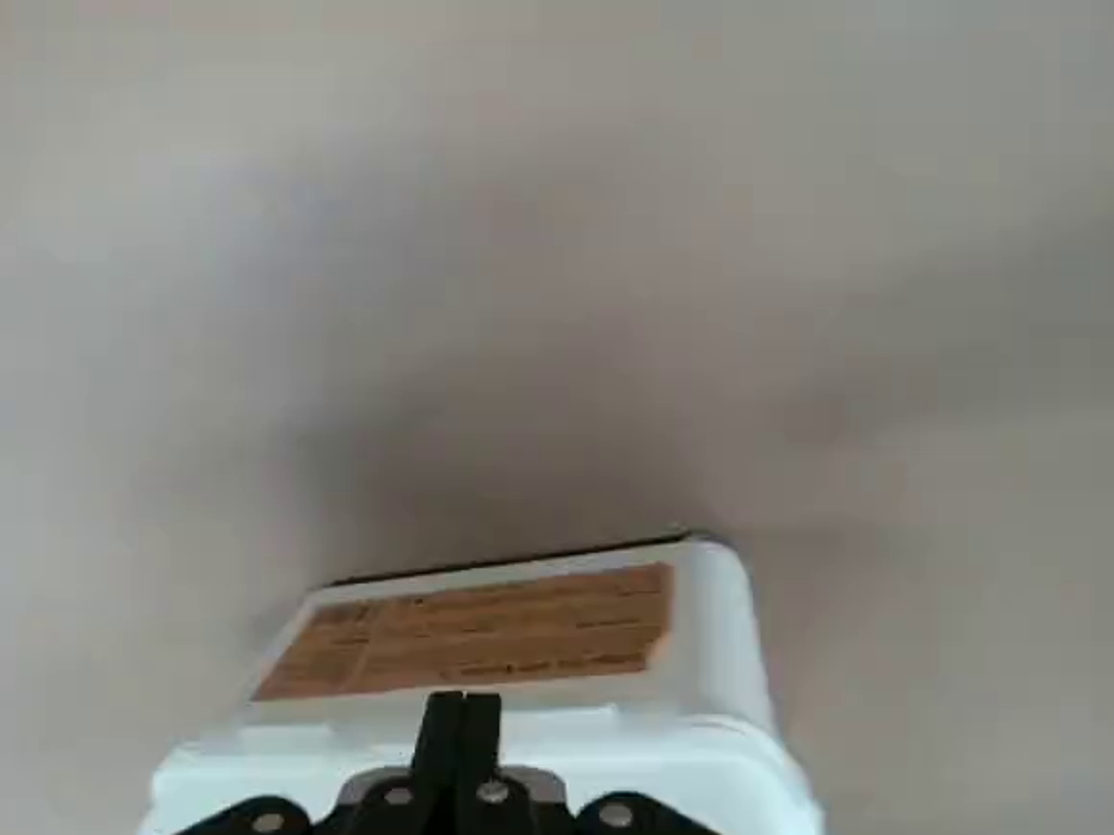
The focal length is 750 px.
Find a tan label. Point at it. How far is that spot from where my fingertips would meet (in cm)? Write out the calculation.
Where the fingertips would meet: at (468, 724), depth ≈ 15.6 cm
Tan label: at (590, 622), depth ≈ 26.0 cm
Forward = object depth − fingertip depth = 26.0 − 15.6 = 10.4 cm
Right of the fingertips ≈ 3.7 cm
Down from the fingertips ≈ 0.1 cm
Straight-line distance = √(forward² + right² + down²) = √(10.4² + 3.7² + 0.1²) = 11.0 cm
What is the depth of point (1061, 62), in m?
0.202
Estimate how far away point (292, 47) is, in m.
0.241
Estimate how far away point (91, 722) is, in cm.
45.3
